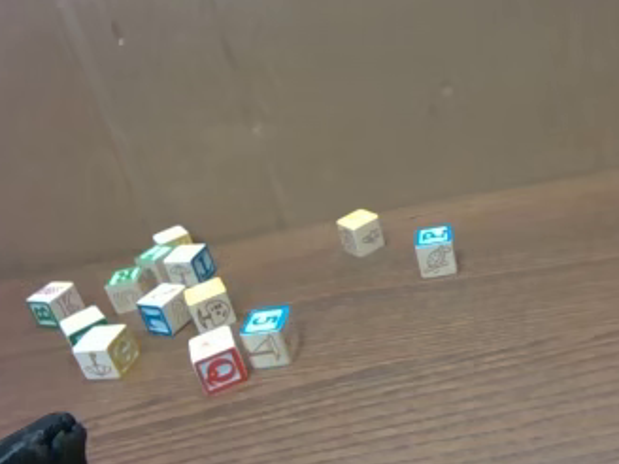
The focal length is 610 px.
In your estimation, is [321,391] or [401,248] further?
[401,248]

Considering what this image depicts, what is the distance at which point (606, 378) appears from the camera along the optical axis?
33.0 centimetres

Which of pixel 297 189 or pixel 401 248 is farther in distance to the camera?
pixel 297 189

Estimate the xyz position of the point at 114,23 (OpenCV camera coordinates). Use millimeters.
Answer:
(-177, -193, 595)

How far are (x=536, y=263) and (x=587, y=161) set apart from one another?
0.174m

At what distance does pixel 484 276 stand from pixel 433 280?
4.2cm

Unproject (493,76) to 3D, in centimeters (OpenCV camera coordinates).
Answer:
(17.1, -14.5, 54.8)

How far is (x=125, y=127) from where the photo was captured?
0.642m

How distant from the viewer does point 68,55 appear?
0.618m

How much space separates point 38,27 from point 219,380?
390 mm

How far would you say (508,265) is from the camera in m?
0.468

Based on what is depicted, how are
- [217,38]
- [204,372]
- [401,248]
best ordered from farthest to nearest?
[217,38] → [401,248] → [204,372]

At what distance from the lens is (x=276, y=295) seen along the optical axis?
536 millimetres

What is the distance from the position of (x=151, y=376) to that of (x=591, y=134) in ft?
1.446

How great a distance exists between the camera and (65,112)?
0.647 meters

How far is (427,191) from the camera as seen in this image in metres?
0.613

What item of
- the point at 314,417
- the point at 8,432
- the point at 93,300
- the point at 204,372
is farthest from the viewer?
the point at 93,300

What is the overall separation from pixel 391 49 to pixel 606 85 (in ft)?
0.666

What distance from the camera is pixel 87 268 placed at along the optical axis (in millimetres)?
714

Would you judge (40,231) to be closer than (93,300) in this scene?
No

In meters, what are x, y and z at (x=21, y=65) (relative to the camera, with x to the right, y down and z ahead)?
(-0.272, -0.161, 0.633)

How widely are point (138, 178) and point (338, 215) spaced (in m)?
0.210

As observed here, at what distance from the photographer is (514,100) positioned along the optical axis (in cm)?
55.5
